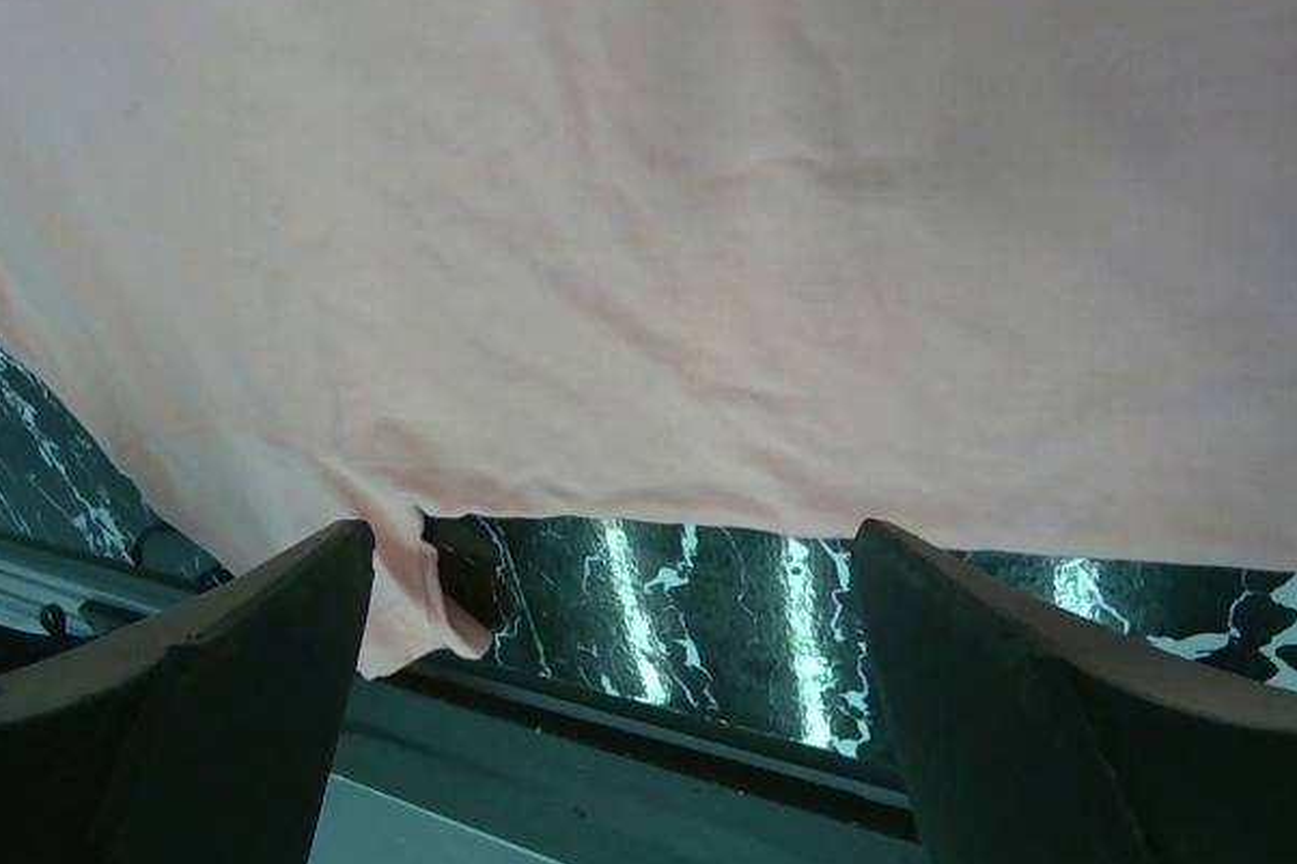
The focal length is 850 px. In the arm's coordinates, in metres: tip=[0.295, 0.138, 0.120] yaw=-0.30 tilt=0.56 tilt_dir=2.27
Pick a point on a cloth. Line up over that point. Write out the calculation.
Cloth: pixel (791, 216)
Going straight down, the gripper lands at: (800, 303)
Error right in the picture ~ -0.004 m
Error up in the picture ~ 0.024 m
Picture right, in the arm's axes = (cos(yaw), sin(yaw)) = (cos(-0.30), sin(-0.30)) = (0.955, -0.296)
Picture up, in the arm's axes = (-sin(yaw), cos(yaw)) = (0.296, 0.955)
Move = error right * picture right + error up * picture up = -0.004 * (0.955, -0.296) + 0.024 * (0.296, 0.955) = (0.003, 0.024) m
Goal = tip + move = (0.295, 0.138) + (0.003, 0.024) = (0.298, 0.162) m
Length of the move = sqrt(0.003**2 + 0.024**2) = 0.024 m
Lined up before the move (within 0.02 m)? 0.024 >= 0.02, so no
